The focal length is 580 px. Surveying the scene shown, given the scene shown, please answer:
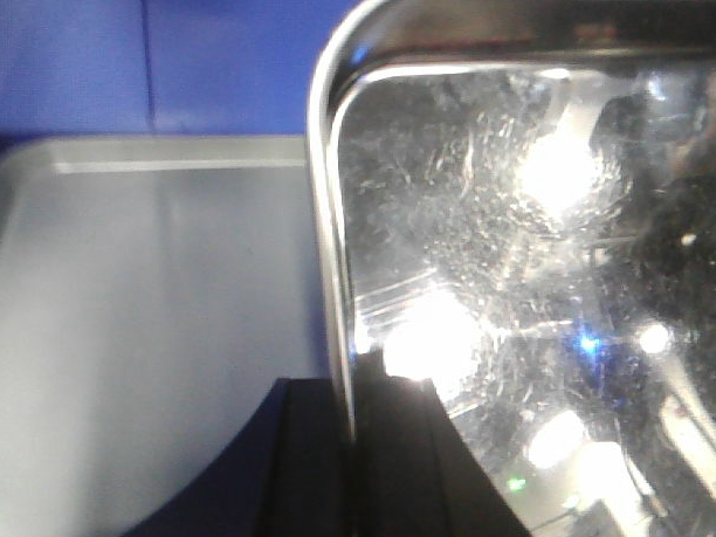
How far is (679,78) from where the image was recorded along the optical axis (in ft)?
0.573

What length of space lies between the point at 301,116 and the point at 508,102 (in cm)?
20.5

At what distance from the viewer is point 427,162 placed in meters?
0.155

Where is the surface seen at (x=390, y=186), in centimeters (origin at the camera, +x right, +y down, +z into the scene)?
(0.8, -2.2, 15.3)

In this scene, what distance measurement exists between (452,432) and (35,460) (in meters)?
0.199

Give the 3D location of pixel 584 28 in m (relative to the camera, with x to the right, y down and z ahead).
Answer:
(0.062, -0.066, 0.160)

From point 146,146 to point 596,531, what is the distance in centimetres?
28.4

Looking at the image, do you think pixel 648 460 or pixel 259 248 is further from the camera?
pixel 259 248

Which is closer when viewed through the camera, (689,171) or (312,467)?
(312,467)

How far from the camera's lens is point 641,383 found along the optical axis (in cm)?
16.2

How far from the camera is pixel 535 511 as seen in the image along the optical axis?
0.481ft

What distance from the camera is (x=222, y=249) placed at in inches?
11.59

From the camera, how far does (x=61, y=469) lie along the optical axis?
22.4 cm

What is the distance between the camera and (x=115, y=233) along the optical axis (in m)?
0.292

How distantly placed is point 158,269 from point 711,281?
0.228 meters

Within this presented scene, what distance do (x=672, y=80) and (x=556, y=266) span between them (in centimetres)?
6.8

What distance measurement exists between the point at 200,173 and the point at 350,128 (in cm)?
19.6

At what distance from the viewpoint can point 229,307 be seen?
27.4 centimetres

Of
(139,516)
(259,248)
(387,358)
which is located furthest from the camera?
(259,248)

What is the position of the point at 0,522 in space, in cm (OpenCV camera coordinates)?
(-12.8, 9.1, 21.0)

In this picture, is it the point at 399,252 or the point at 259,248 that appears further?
the point at 259,248

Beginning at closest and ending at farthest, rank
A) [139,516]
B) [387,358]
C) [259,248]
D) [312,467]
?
1. [312,467]
2. [387,358]
3. [139,516]
4. [259,248]

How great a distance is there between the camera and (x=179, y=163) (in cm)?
32.9
